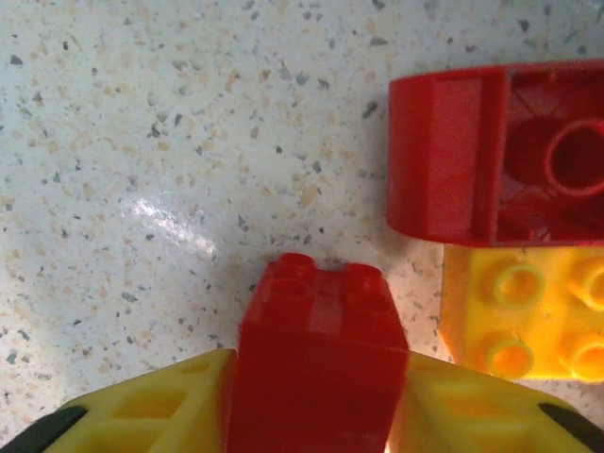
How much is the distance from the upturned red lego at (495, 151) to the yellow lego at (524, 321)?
Roughly 0.037 m.

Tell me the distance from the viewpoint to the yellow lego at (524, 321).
Approximately 0.076 m.

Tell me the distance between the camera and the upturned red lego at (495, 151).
Roughly 0.064 m.

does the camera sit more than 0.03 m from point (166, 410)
Yes.

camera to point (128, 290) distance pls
Roughly 0.104 m from the viewpoint.

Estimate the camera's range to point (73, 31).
The camera is 0.086 m from point (73, 31).

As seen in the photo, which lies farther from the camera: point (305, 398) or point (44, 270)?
Point (44, 270) is more distant.

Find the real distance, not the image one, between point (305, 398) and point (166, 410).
Just about 0.027 m.

